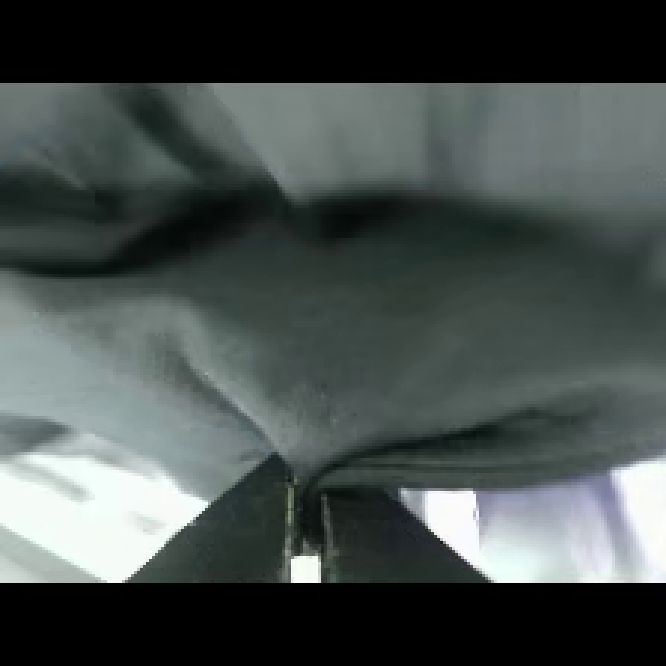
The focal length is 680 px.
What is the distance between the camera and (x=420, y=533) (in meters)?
0.114

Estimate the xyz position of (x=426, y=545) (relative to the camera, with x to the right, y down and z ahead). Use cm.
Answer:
(2.2, 2.8, 11.0)

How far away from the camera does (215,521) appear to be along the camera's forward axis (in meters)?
0.118

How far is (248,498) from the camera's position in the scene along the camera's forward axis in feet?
0.423

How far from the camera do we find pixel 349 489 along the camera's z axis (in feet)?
0.438

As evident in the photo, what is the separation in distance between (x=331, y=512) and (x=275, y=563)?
0.071ft

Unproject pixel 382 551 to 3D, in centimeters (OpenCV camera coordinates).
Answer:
(1.5, 2.9, 10.8)

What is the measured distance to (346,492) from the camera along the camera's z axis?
5.21 inches

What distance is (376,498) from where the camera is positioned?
0.129 m

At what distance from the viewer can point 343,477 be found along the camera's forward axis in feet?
0.460

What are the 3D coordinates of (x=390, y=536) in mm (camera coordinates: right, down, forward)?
(17, 28, 113)

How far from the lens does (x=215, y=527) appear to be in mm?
115

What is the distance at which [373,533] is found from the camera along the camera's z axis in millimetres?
114
